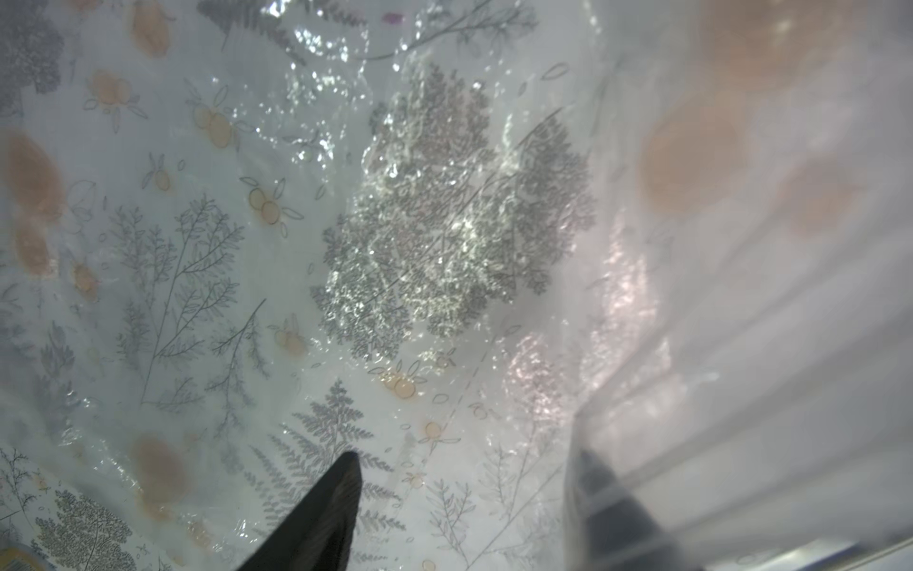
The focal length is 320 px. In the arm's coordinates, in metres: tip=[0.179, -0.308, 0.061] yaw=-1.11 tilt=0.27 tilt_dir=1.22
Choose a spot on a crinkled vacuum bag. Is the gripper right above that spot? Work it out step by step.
Crinkled vacuum bag: at (435, 234)
Spot straight below the gripper: (480, 375)
Gap right in the picture: about -0.018 m
Gap up in the picture: about 0.057 m
Picture right, in the arm's axes = (cos(yaw), sin(yaw)) = (cos(-1.11), sin(-1.11)) = (0.445, -0.896)
Picture up, in the arm's axes = (-sin(yaw), cos(yaw)) = (0.896, 0.445)
Move = gap right * picture right + gap up * picture up = -0.018 * (0.445, -0.896) + 0.057 * (0.896, 0.445) = (0.043, 0.041) m
Target = tip + move = (0.179, -0.308) + (0.043, 0.041) = (0.222, -0.267) m
Distance to move = sqrt(0.043^2 + 0.041^2) = 0.059 m
Lined up (within 0.02 m)? 0.059 >= 0.02, so no
